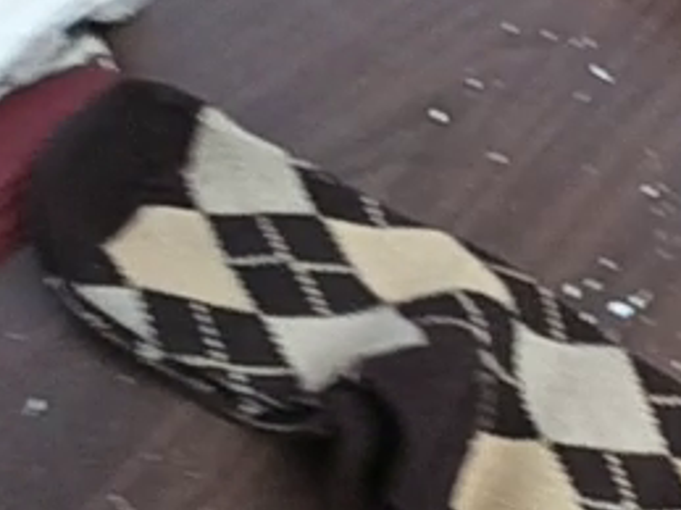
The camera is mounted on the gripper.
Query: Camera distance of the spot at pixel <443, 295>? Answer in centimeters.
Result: 22.9 cm
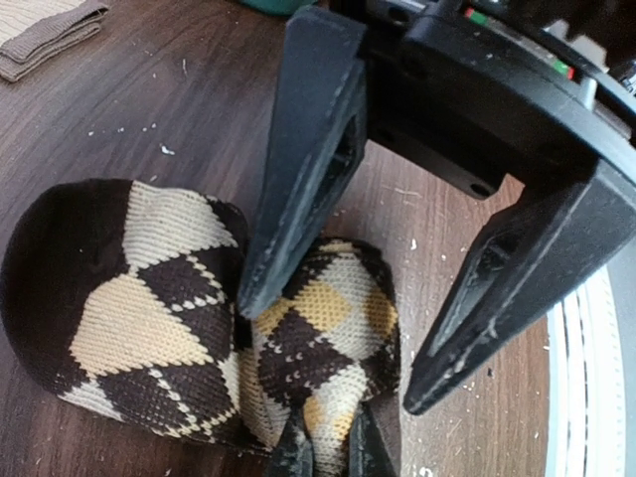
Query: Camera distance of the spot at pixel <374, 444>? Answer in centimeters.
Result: 6.7 cm
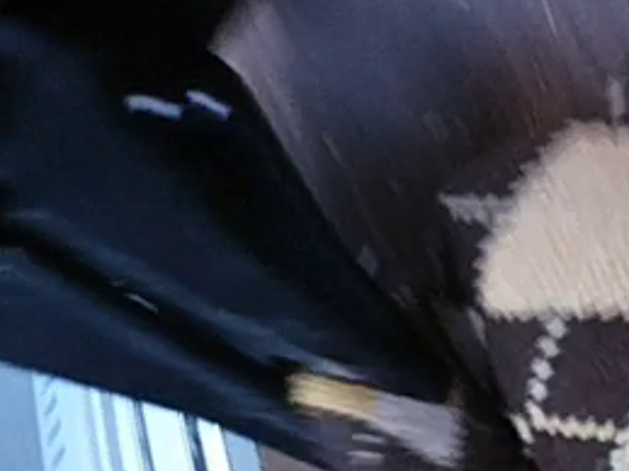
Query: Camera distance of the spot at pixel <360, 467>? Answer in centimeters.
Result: 11.6 cm
